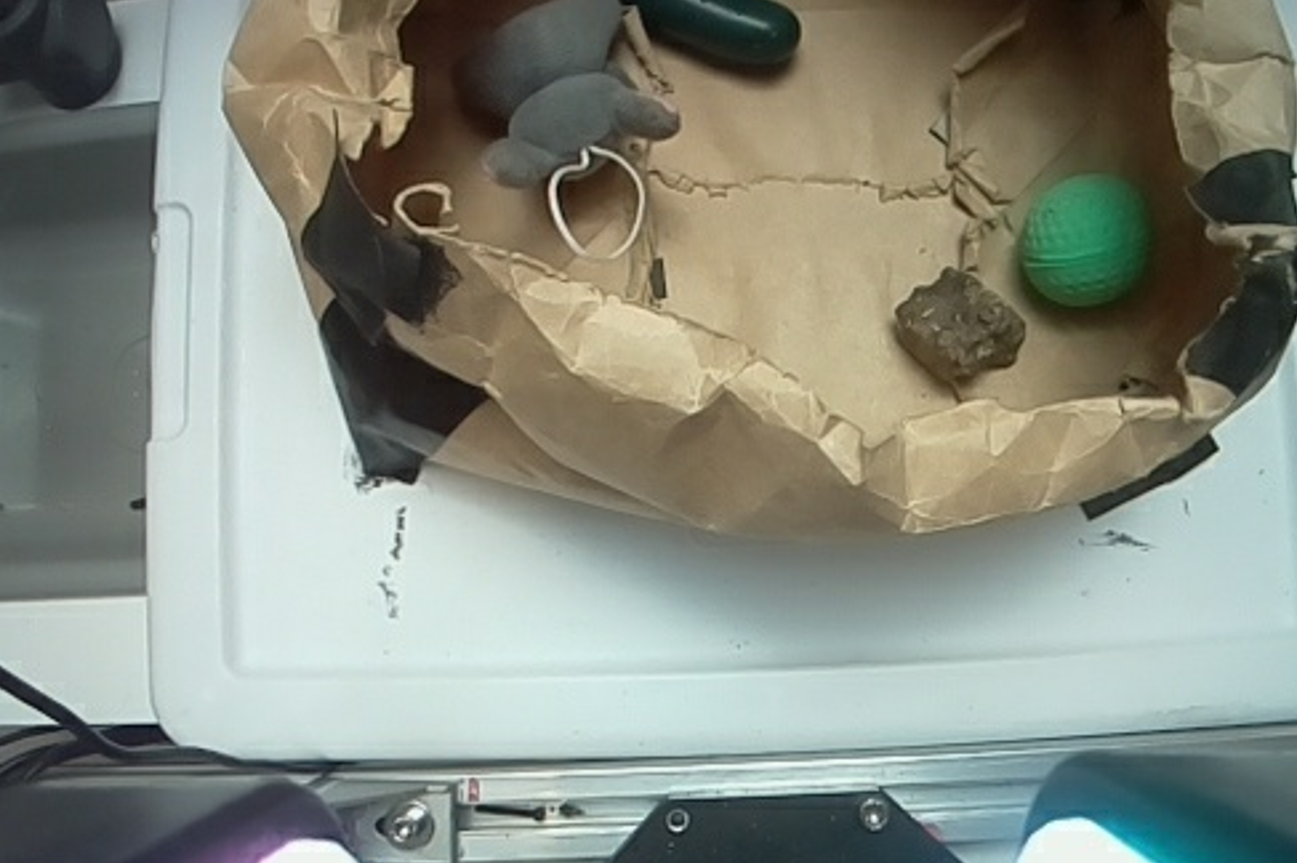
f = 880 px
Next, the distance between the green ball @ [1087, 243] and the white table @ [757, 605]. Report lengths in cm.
roughly 15.3 cm
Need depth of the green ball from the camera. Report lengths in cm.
roughly 26.5 cm
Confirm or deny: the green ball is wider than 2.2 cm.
yes
